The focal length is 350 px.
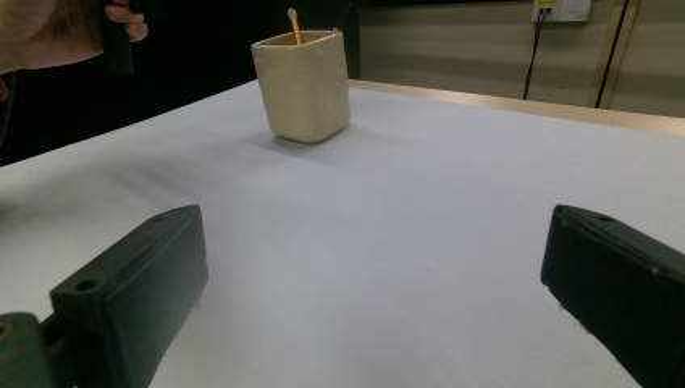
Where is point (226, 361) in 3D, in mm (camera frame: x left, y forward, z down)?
(62, 188, 91)

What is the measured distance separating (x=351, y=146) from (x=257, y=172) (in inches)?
4.15

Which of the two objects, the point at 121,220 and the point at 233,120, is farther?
the point at 233,120

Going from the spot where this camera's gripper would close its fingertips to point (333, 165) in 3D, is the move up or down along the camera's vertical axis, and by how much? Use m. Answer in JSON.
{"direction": "up", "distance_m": 0.035}

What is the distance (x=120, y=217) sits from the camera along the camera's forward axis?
32.6 cm

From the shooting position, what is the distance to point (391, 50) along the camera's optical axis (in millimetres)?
1630

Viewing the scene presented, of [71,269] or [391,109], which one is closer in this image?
[71,269]

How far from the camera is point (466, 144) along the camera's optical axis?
1.187 feet

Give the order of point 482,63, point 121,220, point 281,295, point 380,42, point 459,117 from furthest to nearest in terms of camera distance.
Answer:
point 380,42, point 482,63, point 459,117, point 121,220, point 281,295

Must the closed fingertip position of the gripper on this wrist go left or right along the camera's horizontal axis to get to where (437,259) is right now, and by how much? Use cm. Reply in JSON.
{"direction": "right", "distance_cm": 5.4}

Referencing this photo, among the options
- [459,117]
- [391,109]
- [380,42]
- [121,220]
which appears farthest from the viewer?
[380,42]

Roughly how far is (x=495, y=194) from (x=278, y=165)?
0.214 metres

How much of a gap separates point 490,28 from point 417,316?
144.2cm

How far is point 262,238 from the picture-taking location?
274 millimetres

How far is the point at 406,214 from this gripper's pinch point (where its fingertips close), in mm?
169

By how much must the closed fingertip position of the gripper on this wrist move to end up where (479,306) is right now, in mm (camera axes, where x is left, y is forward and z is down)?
(-69, 85, 57)

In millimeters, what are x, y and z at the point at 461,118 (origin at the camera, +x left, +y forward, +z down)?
(-143, 418, -89)

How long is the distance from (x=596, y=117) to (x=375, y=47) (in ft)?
4.566

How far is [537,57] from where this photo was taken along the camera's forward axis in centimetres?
129.5

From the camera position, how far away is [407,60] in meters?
1.601

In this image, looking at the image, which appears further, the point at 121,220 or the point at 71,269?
the point at 121,220

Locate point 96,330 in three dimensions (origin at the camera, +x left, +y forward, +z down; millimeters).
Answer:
(37, 53, 21)

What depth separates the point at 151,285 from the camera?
63 millimetres

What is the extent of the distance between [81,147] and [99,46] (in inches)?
8.60

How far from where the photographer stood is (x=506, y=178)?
30.0 centimetres

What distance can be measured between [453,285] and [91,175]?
42.2cm

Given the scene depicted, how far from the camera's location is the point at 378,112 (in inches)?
18.37
